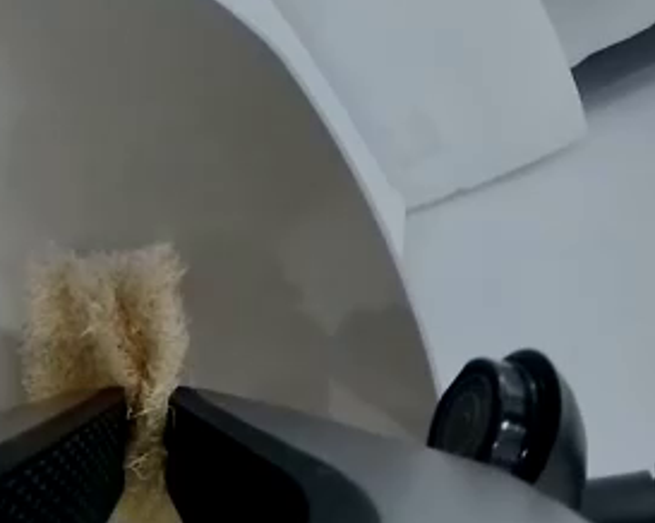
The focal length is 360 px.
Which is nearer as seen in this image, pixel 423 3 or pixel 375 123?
pixel 423 3

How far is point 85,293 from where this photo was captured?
96 mm

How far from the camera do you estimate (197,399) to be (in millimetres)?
97

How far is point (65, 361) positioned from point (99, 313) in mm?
21

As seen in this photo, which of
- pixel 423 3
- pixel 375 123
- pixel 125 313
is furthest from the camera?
pixel 375 123

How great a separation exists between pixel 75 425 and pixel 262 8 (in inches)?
14.68

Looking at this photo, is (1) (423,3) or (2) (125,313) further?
(1) (423,3)

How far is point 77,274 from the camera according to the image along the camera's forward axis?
0.096 meters

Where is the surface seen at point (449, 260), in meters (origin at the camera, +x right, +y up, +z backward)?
(0.119, 0.000, -0.381)

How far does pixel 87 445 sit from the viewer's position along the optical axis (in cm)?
7.6

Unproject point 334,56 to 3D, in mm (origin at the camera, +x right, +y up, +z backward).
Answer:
(22, 221, -379)

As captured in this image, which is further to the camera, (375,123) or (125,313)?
(375,123)

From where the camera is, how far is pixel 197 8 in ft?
0.285

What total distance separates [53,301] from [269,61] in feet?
0.339

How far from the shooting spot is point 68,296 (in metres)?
0.094

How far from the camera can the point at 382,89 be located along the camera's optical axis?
0.398 metres

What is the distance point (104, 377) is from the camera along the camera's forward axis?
9.7 centimetres

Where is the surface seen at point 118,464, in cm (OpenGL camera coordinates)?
(-5.7, -6.6, -9.4)

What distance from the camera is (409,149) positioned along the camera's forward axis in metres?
0.435

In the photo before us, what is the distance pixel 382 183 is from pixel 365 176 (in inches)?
1.70

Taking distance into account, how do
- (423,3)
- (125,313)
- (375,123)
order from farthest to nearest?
(375,123) → (423,3) → (125,313)

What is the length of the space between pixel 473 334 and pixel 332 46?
12.15 inches
